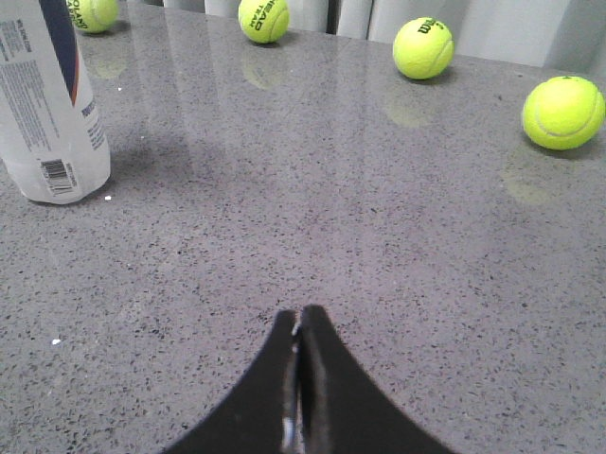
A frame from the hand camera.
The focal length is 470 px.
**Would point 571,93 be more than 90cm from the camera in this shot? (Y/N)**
N

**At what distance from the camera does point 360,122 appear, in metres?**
0.473m

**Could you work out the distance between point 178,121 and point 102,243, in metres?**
0.176m

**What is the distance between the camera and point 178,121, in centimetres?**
46.3cm

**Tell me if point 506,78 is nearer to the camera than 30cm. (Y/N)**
N

